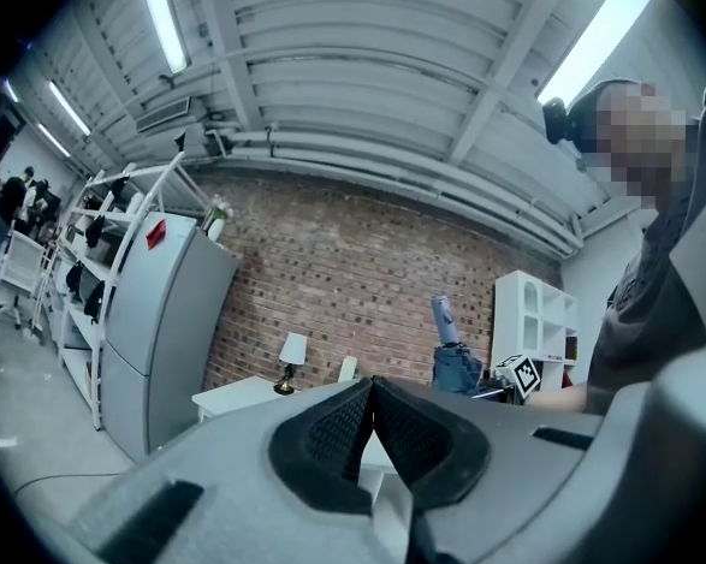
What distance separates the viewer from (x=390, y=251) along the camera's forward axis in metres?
1.415

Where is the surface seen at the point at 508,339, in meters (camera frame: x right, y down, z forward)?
(1.129, 0.419, 1.029)

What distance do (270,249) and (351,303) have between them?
0.781 meters

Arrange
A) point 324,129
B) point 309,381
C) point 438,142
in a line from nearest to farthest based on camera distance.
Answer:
1. point 309,381
2. point 438,142
3. point 324,129

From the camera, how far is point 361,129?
4.580ft

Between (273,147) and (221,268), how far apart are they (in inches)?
45.82

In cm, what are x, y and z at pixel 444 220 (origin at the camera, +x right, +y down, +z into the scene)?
(85.1, -58.4, 154.2)

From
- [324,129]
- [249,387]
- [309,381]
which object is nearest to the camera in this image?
[249,387]

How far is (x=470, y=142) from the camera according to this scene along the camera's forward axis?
100.6 centimetres

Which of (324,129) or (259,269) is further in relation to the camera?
(324,129)

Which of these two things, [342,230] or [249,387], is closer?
[249,387]

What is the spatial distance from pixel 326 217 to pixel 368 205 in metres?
0.389

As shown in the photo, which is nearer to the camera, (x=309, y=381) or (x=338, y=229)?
(x=309, y=381)

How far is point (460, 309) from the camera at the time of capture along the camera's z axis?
1.298 meters

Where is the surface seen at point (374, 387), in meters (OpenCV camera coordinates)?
(0.012, 0.061, 0.095)

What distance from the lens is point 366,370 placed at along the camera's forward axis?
115.6 centimetres

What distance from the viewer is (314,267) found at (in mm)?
1354

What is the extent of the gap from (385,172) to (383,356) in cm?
144.7

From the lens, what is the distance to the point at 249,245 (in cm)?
138.6

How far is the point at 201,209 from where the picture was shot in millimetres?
1350

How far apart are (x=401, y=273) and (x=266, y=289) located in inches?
40.41

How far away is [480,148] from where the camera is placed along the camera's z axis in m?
1.156

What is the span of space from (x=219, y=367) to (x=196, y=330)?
36.6 centimetres
